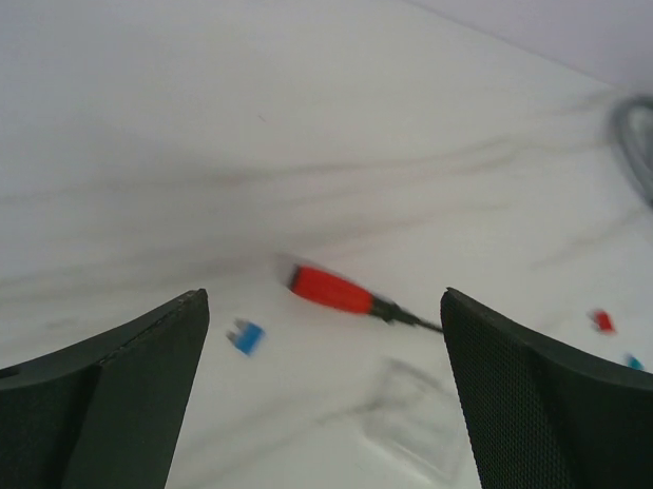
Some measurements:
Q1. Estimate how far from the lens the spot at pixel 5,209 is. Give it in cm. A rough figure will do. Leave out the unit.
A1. 26

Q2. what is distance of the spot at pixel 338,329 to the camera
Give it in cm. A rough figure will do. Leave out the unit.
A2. 29

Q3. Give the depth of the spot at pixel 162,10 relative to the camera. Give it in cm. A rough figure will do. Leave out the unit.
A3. 36

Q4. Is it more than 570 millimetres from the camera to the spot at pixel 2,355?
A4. nope

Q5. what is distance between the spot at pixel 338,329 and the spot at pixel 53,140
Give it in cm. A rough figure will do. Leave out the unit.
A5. 24

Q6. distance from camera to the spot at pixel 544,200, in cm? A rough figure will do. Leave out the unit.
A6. 41

